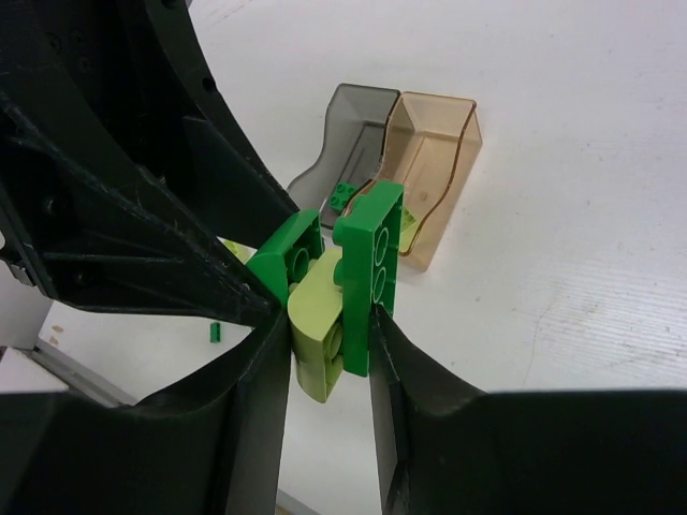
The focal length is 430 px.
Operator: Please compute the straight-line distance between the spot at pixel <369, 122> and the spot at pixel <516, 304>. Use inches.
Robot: Approximately 10.8 in.
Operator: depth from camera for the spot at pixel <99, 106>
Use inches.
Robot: It's roughly 5.9 in from the lens.
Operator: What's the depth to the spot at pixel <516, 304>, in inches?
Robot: Estimated at 14.8 in.
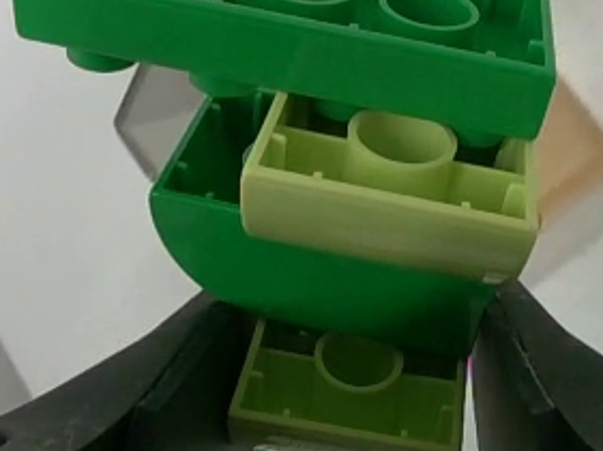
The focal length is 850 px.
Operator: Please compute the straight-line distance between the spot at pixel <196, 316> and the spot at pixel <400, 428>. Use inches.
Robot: Approximately 1.2 in.
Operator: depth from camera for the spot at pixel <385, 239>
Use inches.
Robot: It's roughly 3.9 in from the lens.
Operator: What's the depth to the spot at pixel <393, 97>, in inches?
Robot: Estimated at 3.8 in.
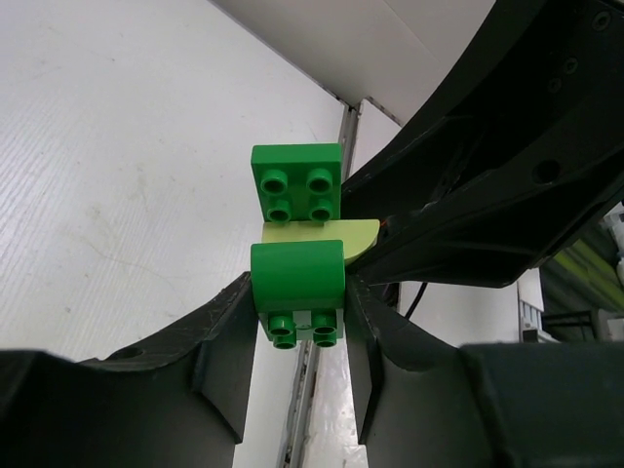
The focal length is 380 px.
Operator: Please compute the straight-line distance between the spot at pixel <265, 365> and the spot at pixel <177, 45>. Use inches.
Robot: Approximately 15.6 in.
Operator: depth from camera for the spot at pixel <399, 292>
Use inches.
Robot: It's roughly 23.0 in from the lens.
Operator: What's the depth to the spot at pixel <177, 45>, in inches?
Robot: Estimated at 18.3 in.
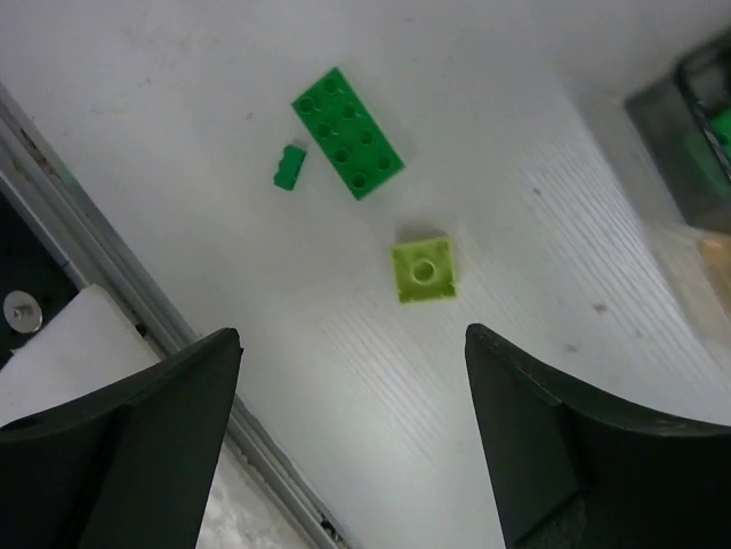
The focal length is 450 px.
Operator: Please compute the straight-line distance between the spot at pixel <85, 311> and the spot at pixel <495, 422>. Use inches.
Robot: Approximately 11.3 in.
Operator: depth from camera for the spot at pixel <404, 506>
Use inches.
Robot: It's roughly 11.2 in from the lens.
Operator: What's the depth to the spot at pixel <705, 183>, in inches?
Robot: Estimated at 8.4 in.
